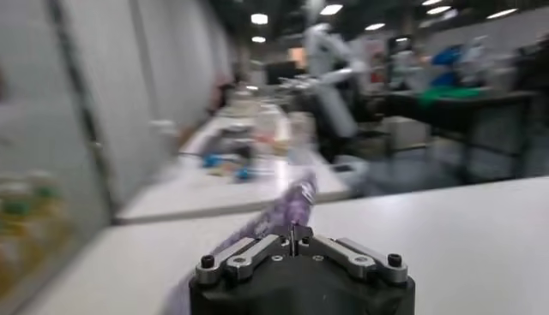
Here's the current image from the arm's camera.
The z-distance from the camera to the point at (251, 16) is 6668 millimeters.
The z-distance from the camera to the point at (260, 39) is 6815 millimeters.
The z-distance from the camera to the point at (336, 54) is 2026 millimeters.
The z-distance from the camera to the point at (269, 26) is 6695 millimeters.
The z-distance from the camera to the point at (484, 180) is 2503 millimeters.
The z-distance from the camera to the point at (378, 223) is 568 millimeters.
